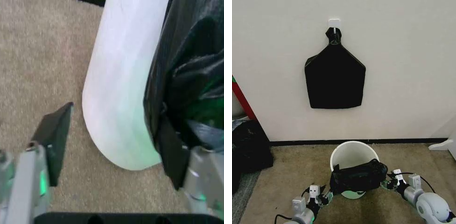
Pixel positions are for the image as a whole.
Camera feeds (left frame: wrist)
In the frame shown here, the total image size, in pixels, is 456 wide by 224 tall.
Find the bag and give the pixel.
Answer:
[201, 70]

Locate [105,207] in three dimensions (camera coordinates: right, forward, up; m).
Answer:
(-0.011, 0.266, -0.128)

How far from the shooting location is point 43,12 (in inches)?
14.67

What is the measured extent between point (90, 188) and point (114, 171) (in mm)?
57

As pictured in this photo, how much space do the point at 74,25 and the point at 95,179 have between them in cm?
30.7

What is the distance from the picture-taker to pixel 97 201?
26.4cm

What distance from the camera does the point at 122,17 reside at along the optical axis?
15.0cm

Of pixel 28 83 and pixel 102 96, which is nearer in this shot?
pixel 102 96

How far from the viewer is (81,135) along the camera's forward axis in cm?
29.6

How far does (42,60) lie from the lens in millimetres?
318

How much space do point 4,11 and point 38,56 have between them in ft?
0.39

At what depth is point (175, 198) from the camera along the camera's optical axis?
336 mm

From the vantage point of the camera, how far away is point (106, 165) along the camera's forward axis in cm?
29.5

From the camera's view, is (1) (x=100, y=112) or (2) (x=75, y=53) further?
(2) (x=75, y=53)

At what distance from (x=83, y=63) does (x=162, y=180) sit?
27.1cm

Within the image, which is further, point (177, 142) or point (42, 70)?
point (42, 70)

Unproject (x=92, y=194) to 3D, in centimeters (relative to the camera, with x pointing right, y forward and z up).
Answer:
(-3.5, 26.5, -11.1)

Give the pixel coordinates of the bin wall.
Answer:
(121, 103)

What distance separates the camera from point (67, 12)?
0.41 meters
